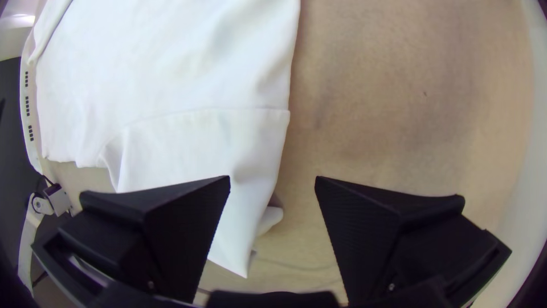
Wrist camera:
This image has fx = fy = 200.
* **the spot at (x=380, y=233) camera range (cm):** 4.7
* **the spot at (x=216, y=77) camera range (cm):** 12.6
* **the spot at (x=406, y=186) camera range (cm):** 13.1
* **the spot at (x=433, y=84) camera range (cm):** 10.7
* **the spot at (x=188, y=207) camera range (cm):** 6.0
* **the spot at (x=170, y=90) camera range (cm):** 13.3
